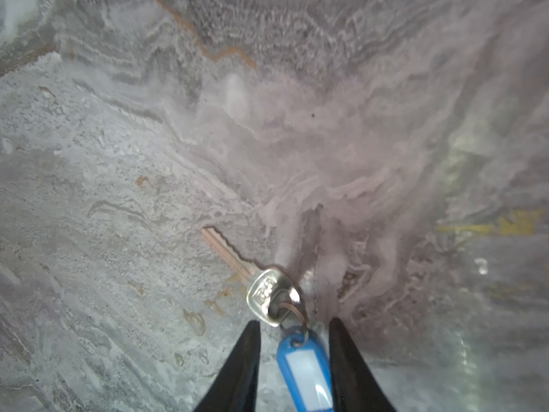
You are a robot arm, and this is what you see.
estimated depth of the spot at (476, 367) ... 3.0 inches.
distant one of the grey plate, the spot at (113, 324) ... Not in the image.
distance camera to the silver key ... 4.2 inches.
the blue white-labelled tag range from camera ... 4.1 inches.
